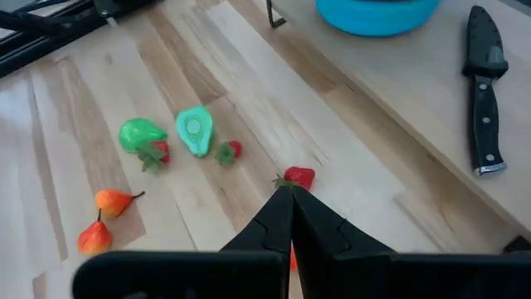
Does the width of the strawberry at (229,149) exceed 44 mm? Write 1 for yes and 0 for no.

0

